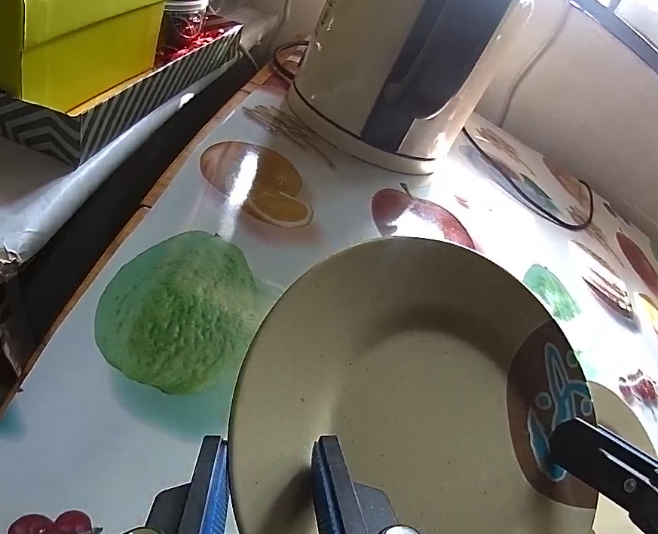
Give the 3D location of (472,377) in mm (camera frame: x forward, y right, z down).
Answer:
(156, 52, 38)

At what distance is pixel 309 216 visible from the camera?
0.900 feet

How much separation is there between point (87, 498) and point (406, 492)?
11.2 centimetres

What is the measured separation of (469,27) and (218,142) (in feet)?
0.565

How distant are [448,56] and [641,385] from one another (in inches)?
12.02

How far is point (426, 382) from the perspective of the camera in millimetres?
149

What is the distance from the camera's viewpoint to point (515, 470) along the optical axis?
14.4 cm

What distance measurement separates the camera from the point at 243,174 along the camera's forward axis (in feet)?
0.910

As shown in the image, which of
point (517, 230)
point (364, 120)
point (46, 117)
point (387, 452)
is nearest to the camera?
point (387, 452)

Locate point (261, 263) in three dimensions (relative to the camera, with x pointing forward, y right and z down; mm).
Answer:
(236, -35, -2)

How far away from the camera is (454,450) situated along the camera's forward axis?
14.2 centimetres

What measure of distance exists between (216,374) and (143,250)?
74 millimetres

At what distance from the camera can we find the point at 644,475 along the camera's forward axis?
0.124 m

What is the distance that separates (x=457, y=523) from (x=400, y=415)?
0.136 ft

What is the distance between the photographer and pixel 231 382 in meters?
0.187

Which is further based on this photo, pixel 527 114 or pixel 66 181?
pixel 527 114

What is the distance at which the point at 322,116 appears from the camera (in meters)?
0.337

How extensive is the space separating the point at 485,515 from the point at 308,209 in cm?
19.8

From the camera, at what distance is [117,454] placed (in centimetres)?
14.8

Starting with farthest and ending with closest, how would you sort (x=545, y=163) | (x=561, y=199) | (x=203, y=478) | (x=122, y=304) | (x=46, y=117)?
(x=545, y=163) > (x=561, y=199) > (x=46, y=117) > (x=122, y=304) > (x=203, y=478)

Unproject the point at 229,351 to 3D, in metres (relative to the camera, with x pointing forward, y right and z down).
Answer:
(0.196, -0.043, 0.037)

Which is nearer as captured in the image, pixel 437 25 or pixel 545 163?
pixel 437 25

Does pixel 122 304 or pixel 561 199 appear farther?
pixel 561 199
